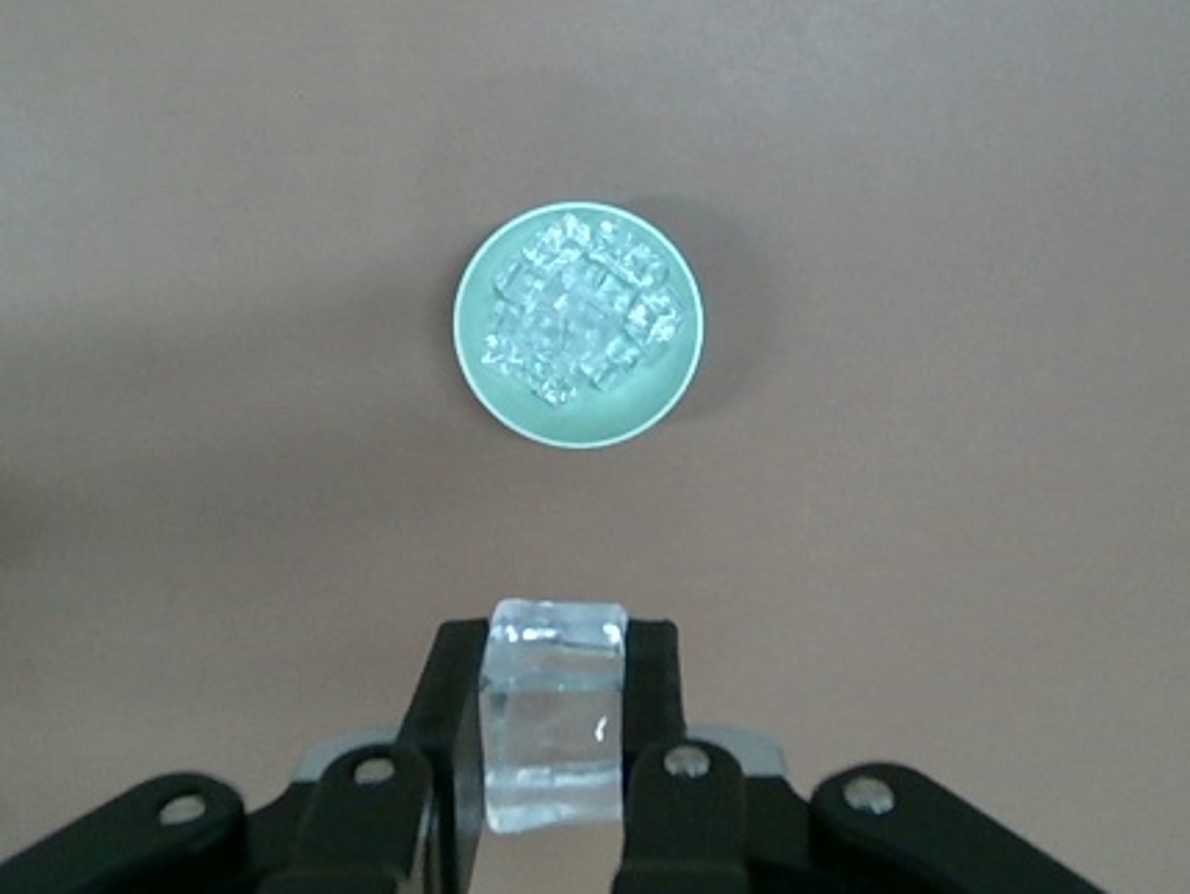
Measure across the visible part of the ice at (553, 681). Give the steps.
Physical size ≈ 3.0 cm
Edges: (549, 822), (556, 603)
Apparent size = √((556 - 549)² + (822 - 603)²) = 219 px
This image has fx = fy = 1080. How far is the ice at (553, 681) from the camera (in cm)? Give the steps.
Distance = focal length · physical size / apparent size = 1080 · 3.0 / 219 = 14.8 cm
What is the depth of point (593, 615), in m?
0.158
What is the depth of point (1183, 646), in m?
0.653
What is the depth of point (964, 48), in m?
0.605
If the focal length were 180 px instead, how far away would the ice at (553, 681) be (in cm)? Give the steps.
Distance = focal length · physical size / apparent size = 180 · 3.0 / 219 = 2.5 cm
